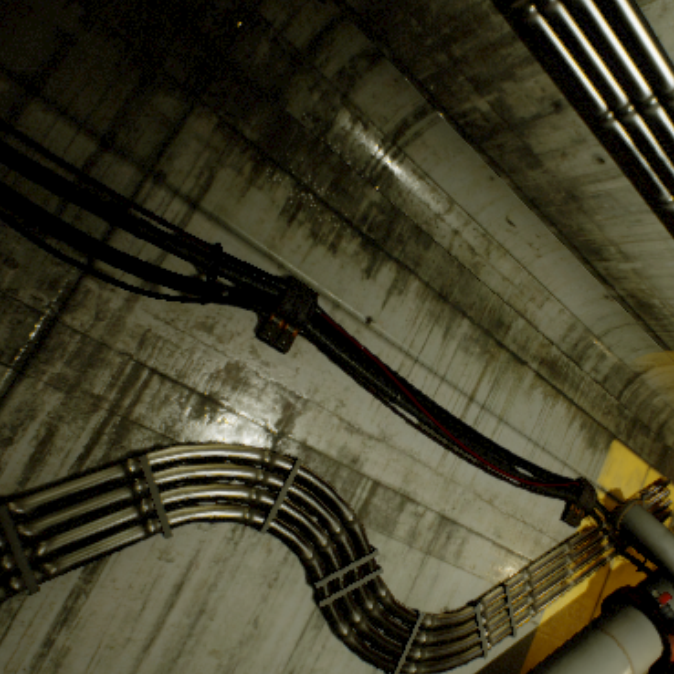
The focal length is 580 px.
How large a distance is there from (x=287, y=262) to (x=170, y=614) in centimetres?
201

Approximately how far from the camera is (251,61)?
327cm

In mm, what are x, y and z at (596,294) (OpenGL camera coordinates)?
(1951, 312, -4203)

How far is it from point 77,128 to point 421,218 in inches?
76.4

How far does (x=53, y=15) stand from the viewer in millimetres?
2873

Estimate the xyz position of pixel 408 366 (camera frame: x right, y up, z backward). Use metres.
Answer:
(0.48, -0.20, -3.81)

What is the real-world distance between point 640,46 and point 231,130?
1998mm

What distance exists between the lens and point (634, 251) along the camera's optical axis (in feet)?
11.6

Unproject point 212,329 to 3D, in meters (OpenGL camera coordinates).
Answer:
(-0.64, 0.03, -3.22)

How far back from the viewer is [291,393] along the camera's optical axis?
3.44 metres

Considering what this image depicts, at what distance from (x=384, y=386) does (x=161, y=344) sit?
1320 millimetres

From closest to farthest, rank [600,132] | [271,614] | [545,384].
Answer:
1. [600,132]
2. [271,614]
3. [545,384]

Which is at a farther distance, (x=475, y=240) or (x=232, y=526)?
(x=475, y=240)

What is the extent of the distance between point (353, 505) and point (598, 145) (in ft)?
8.18

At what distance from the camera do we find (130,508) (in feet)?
9.80

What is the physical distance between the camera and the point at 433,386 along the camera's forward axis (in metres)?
3.91

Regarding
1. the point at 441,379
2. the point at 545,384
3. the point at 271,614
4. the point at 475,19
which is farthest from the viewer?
the point at 545,384

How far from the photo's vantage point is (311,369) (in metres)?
3.49

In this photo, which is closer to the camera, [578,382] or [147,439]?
[147,439]

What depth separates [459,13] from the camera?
2.68 metres

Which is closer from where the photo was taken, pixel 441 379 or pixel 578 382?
pixel 441 379

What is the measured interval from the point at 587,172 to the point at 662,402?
114 inches

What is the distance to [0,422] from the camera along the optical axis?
9.19 ft
